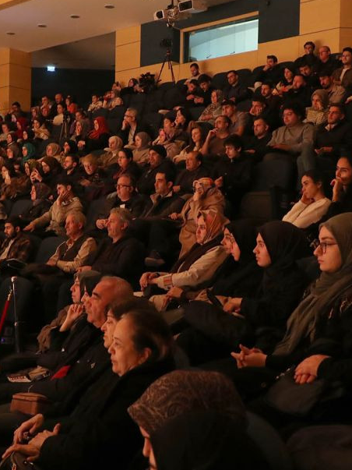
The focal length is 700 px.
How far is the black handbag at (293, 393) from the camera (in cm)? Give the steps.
Edge pixels: (271, 386), (320, 399)
Real size ~ 13.7 cm
Apparent size = sqrt((320 - 271)**2 + (399 - 386)**2) = 51 px
Distance = focal length * real size / apparent size = 700 * 13.7 / 51 = 188.0 cm
